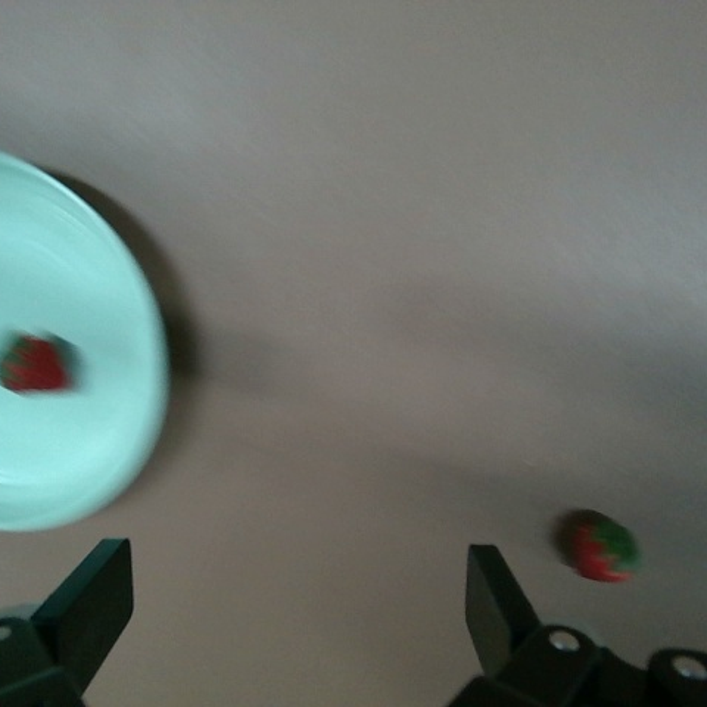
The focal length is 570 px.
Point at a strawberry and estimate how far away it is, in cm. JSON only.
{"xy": [31, 364], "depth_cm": 28.3}
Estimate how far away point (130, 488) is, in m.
0.326
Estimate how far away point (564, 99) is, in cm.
26.2
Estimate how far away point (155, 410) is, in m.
0.289
